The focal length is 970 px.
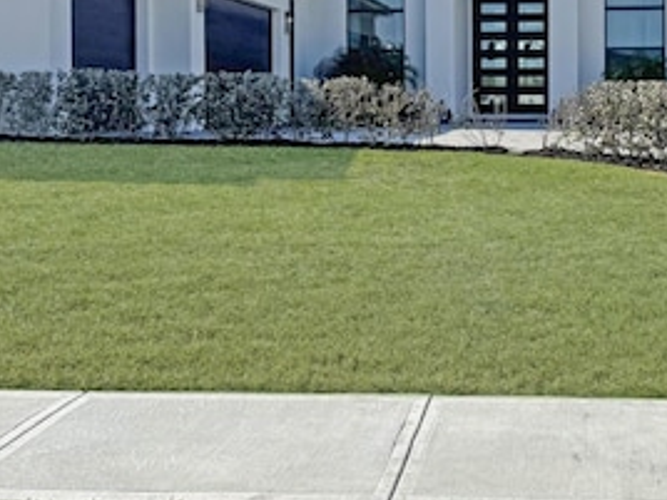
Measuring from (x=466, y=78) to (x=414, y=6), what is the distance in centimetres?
217

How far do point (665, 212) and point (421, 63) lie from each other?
14.8 metres

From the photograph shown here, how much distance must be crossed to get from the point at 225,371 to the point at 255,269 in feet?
6.53

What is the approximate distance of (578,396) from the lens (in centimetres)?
474

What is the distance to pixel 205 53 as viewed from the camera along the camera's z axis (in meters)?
19.0

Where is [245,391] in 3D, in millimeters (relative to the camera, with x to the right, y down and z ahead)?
(-416, 692, 5083)

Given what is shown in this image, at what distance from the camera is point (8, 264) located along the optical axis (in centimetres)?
758

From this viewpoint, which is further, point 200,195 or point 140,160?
point 140,160

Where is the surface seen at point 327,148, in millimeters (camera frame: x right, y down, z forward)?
(-61, -1410, 13438)

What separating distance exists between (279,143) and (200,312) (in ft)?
25.6

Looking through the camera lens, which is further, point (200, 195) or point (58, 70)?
point (58, 70)

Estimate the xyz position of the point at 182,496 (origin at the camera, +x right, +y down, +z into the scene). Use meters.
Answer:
(-0.53, 0.90, 3.87)

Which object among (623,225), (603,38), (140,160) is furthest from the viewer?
(603,38)

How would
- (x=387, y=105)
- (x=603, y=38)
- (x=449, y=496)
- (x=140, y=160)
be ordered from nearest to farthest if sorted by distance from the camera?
(x=449, y=496), (x=140, y=160), (x=387, y=105), (x=603, y=38)

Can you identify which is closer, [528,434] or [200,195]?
[528,434]

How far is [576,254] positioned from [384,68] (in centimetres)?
1579

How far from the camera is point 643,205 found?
9204 mm

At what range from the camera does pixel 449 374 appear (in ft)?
16.9

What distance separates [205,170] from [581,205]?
4.41 m

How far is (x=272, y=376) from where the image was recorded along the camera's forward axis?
17.2 feet

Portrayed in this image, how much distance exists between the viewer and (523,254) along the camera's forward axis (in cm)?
754

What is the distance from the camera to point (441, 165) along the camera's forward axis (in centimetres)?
1170

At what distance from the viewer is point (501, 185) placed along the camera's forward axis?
10.4 metres
